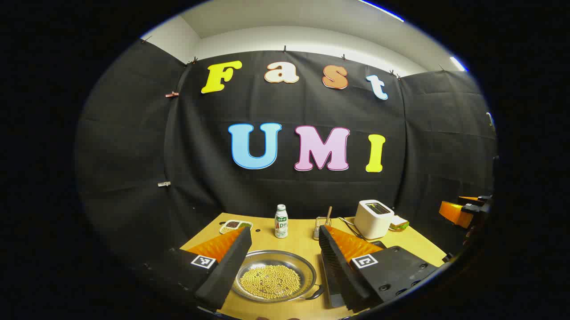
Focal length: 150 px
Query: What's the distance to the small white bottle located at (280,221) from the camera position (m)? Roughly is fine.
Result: about 0.60 m
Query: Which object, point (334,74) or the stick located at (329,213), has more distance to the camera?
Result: point (334,74)
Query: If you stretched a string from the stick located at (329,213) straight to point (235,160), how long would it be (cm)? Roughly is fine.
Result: about 64 cm
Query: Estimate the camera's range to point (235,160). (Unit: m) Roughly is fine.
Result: about 0.84 m
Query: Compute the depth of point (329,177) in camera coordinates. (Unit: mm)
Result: about 855 mm
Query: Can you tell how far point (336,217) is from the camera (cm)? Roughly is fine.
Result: about 84 cm
